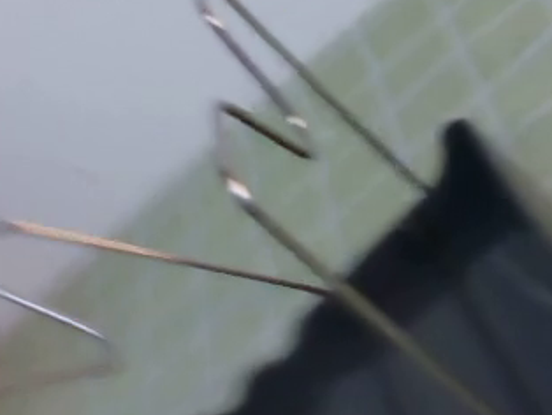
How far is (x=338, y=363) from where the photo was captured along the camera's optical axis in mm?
436

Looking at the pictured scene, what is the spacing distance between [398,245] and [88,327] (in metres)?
0.27

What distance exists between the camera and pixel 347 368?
0.43m

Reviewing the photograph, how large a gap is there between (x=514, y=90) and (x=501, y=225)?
69 mm

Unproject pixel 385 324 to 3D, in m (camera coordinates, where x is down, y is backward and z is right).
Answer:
(0.047, -0.424, 0.044)

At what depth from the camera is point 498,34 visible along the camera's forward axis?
46.9 cm

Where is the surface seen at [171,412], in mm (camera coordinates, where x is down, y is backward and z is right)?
(99, -518, -50)

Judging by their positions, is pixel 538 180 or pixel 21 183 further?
pixel 21 183

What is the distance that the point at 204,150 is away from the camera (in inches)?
25.89

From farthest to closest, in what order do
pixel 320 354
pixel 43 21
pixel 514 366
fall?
pixel 43 21
pixel 320 354
pixel 514 366

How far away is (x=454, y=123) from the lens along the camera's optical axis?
0.42m

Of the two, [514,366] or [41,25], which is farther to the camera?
[41,25]

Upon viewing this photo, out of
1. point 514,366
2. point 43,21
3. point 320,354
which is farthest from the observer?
point 43,21

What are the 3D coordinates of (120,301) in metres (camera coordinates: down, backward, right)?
(0.054, -0.621, -0.090)

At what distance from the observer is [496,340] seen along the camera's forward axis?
378 mm

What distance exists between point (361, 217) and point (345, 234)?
0.01 metres

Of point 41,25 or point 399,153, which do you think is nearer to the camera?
point 399,153

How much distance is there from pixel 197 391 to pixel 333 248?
9.9 centimetres

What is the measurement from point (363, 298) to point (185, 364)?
130 millimetres

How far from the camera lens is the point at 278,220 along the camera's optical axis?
52.3cm

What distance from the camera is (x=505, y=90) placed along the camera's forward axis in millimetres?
445

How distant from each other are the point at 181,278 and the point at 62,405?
0.10 m

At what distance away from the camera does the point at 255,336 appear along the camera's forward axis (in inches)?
19.49
